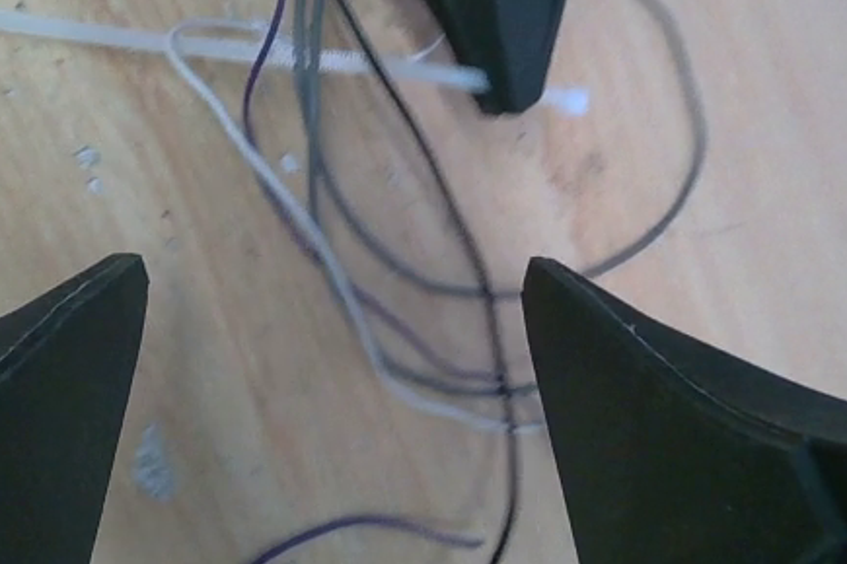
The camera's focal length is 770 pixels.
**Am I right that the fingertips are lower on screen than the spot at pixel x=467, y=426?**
no

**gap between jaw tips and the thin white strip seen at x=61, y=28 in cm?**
9.6 cm

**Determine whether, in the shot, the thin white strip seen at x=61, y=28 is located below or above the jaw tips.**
above

